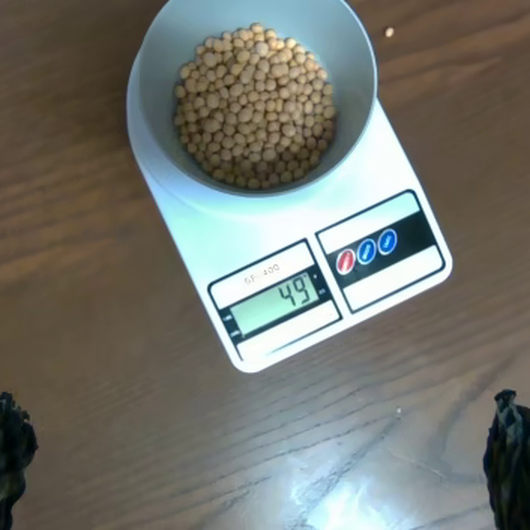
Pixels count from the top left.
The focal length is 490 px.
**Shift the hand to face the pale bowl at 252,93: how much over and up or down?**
Go 0.5 centimeters left and 3.6 centimeters up.

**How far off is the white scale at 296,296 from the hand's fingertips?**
approx 20.5 centimeters

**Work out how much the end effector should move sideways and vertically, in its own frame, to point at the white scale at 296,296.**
It's 2.1 centimeters right and 7.9 centimeters down.

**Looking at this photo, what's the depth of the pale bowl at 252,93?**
About 26.7 centimeters from the camera.

